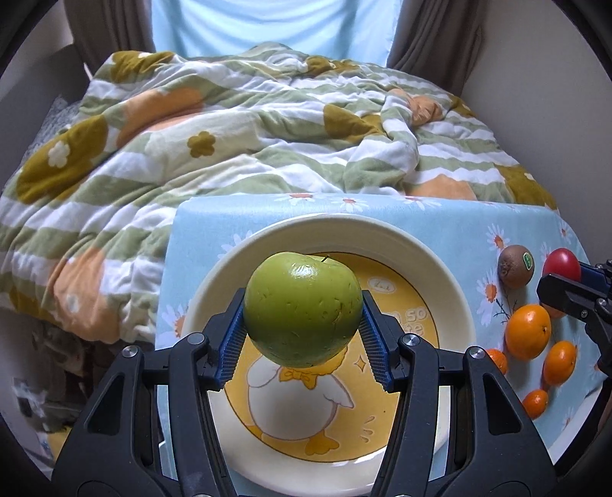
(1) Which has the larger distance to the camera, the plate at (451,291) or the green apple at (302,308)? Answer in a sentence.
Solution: Of the two, the plate at (451,291) and the green apple at (302,308), the farther is the plate.
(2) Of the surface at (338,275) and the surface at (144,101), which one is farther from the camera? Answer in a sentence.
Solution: As for the surface at (144,101) and the surface at (338,275), the farther away is the surface at (144,101).
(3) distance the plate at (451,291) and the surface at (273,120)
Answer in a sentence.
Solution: In the real scene, the plate at (451,291) and the surface at (273,120) are separated by 20.4 inches, point to point.
